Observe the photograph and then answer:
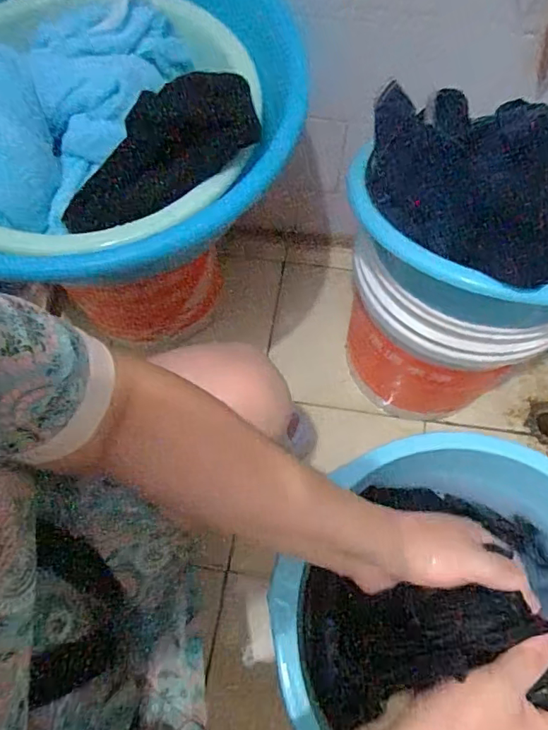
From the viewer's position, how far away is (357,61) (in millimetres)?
688

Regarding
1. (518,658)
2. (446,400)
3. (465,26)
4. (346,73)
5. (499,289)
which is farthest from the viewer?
(446,400)

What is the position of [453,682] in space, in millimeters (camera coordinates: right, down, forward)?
(104, 184, 294)

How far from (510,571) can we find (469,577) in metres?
0.024

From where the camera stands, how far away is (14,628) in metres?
0.315

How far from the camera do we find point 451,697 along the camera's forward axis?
0.948ft

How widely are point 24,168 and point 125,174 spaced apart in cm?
9.7

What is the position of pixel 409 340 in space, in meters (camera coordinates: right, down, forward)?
(0.172, -0.031, 0.646)

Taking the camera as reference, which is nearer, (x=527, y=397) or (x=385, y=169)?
(x=385, y=169)

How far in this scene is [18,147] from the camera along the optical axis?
503 millimetres

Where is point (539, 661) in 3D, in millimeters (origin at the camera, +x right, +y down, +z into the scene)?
(154, 173, 296)

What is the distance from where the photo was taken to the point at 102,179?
0.524 meters

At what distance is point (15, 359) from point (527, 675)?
1.117 ft

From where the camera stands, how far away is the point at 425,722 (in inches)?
11.20

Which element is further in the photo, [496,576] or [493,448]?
[493,448]

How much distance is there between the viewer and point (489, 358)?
61.1cm

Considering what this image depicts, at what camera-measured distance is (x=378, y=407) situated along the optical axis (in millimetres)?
911

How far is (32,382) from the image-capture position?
0.287 metres

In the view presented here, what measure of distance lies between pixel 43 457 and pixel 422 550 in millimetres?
246

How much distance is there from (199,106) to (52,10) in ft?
0.689

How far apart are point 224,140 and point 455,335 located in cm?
33.2

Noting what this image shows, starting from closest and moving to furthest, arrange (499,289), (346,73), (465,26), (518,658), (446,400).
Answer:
(518,658)
(499,289)
(465,26)
(346,73)
(446,400)

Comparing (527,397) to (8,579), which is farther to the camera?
(527,397)
